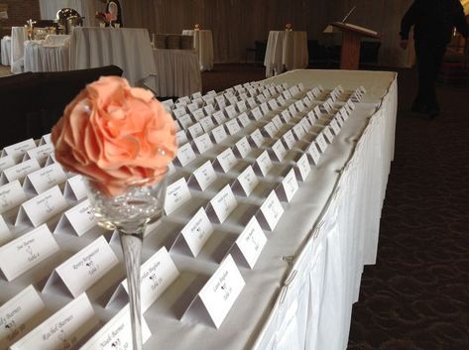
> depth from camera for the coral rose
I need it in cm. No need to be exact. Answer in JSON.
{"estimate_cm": 61}
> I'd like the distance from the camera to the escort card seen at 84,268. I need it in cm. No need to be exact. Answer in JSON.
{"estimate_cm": 78}
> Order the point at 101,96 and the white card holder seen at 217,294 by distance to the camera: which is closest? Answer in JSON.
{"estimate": "point at 101,96"}
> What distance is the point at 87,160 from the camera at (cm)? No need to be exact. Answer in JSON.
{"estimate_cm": 62}
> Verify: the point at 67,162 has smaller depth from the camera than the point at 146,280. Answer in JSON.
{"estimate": true}
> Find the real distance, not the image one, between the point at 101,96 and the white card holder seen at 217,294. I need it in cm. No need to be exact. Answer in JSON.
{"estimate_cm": 26}
